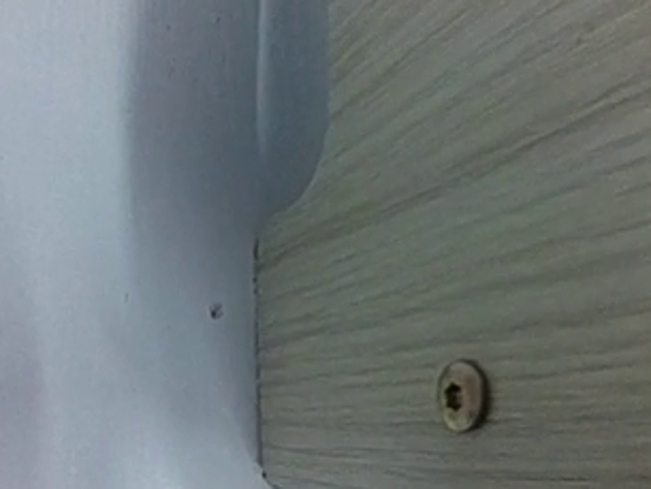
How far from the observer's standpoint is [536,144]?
108mm

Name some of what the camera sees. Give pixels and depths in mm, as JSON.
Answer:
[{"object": "pet bed", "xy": [506, 150], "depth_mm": 114}]

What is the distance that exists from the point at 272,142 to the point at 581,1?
134 mm

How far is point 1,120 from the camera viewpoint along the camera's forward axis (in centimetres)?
18.6

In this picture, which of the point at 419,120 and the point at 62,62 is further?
the point at 62,62

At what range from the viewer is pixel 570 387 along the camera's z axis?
0.098 m

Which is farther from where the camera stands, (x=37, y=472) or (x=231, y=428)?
(x=231, y=428)

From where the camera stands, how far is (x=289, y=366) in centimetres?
18.6

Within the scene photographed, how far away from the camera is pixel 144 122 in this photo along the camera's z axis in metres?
0.206

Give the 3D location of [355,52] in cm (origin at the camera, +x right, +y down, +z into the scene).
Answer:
(0.7, -4.5, 16.6)

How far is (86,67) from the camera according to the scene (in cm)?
20.1

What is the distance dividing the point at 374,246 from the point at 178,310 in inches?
2.87

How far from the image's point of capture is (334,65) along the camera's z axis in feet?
0.577

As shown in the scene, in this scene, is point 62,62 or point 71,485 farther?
point 62,62

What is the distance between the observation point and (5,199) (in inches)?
7.21

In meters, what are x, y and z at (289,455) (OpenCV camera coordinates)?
(-0.010, 0.055, 0.184)

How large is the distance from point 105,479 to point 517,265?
12.7 cm

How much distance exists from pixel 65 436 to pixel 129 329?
0.034 metres
